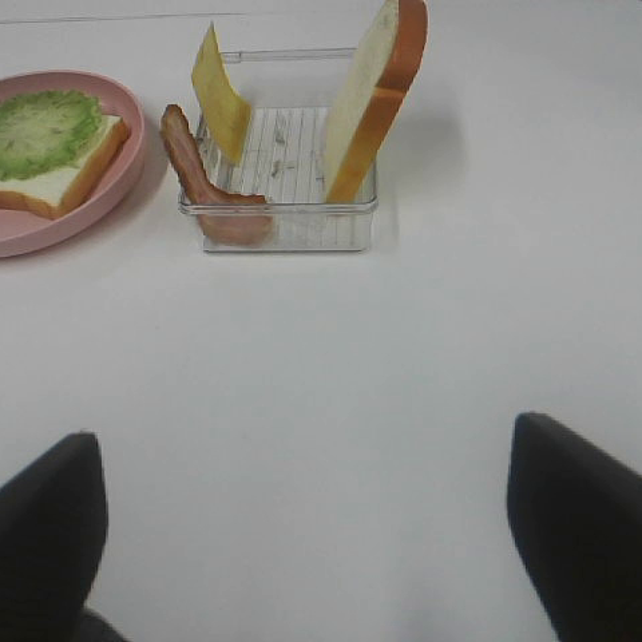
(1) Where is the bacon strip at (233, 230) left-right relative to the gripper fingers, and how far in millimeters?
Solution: From here, 35 millimetres left.
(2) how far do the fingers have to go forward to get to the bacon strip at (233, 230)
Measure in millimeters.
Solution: The bacon strip at (233, 230) is 346 millimetres ahead.
